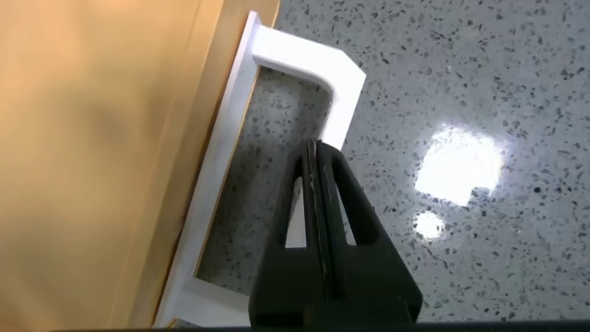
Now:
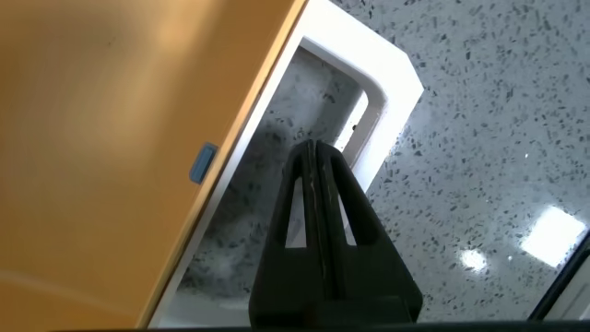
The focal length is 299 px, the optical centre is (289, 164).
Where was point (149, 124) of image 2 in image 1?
hidden
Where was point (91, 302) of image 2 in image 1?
out of view
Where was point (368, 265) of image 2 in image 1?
on the gripper
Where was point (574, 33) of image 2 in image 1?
out of view
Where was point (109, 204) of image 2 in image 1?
hidden
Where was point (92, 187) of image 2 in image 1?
hidden
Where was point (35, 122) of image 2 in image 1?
hidden
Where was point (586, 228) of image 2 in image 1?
out of view
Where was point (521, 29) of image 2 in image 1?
out of view
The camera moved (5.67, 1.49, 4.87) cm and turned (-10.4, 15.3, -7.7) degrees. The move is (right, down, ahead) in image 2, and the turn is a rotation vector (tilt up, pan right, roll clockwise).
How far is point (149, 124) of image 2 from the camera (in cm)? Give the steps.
Same point in image 1: hidden, so can't triangulate
Depth by eye: about 13.7 cm
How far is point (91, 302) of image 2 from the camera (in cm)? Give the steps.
Same point in image 1: out of view, so can't triangulate
Depth by eye: about 15.2 cm
